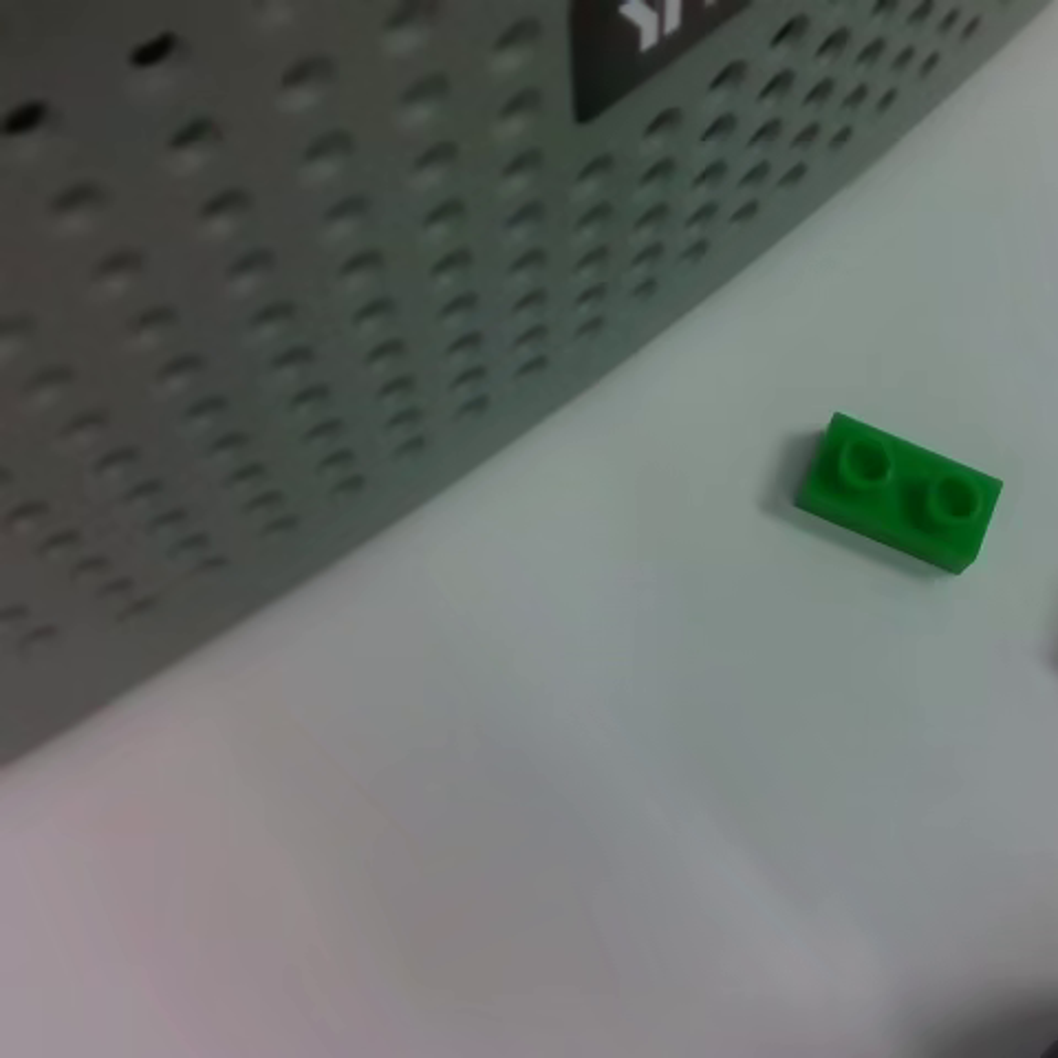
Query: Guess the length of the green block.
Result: That's around 1.2 inches.
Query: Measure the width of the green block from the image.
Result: Around 0.7 inches, I'd say.
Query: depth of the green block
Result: Its depth is about 8.9 inches.
